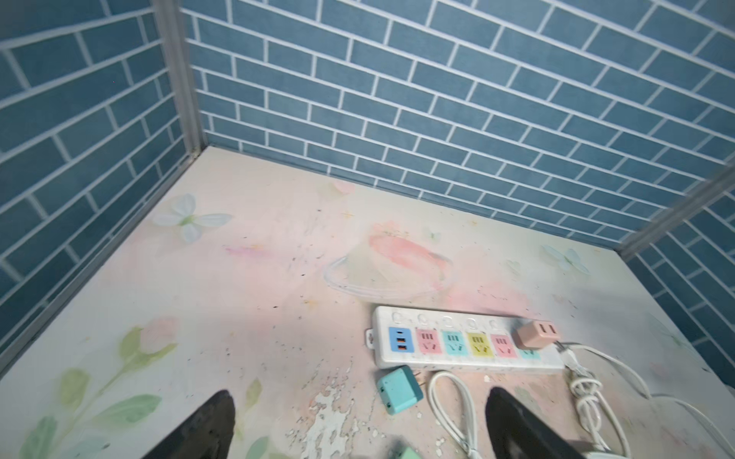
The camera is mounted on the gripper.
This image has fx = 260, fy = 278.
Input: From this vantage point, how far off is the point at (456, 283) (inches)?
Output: ~19.7 inches
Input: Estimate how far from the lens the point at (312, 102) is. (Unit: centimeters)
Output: ~53.7 centimeters
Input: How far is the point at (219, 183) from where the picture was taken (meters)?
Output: ~0.527 meters
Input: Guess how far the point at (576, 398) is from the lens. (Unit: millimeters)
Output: ~403 millimeters
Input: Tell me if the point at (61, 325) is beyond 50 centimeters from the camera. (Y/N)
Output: N
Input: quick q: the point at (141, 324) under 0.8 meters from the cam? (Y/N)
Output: Y
